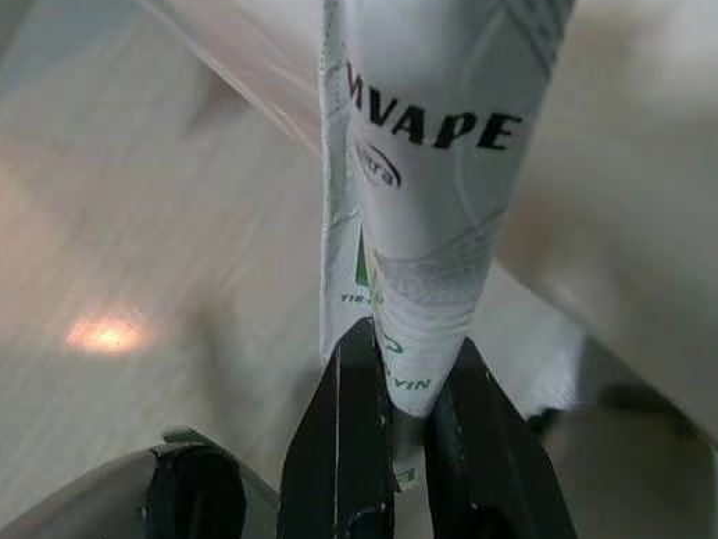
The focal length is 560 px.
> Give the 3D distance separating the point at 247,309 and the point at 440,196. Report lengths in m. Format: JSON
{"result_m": 0.72}
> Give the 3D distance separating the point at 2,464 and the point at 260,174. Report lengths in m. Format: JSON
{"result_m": 0.68}
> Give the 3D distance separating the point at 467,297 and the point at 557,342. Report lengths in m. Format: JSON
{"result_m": 0.54}
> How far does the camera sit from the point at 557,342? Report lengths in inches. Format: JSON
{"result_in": 22}
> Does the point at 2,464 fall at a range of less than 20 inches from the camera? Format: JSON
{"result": false}
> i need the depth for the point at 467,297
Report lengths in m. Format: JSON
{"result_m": 0.06}
